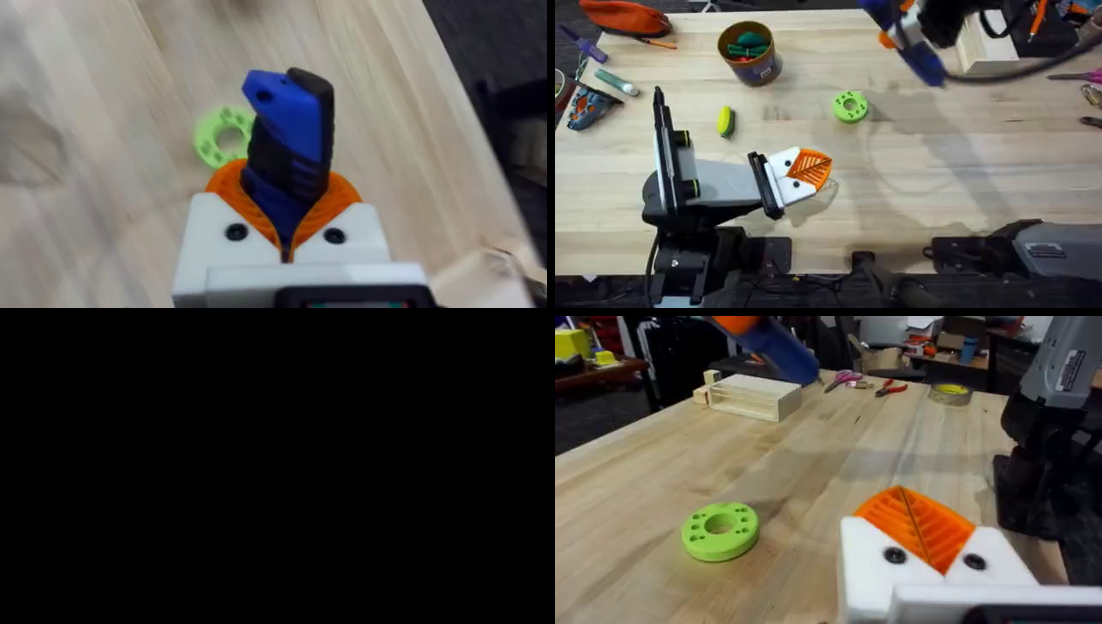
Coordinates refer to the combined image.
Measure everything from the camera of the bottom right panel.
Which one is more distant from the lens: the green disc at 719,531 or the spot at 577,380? The spot at 577,380 is deeper.
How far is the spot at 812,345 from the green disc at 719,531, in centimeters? Best guess: 126 centimeters.
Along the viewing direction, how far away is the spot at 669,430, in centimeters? Roughly 63 centimeters.
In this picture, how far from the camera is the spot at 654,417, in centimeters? Approximately 68 centimeters.
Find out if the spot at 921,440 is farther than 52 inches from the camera No
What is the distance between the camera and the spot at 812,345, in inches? 57 inches or so.
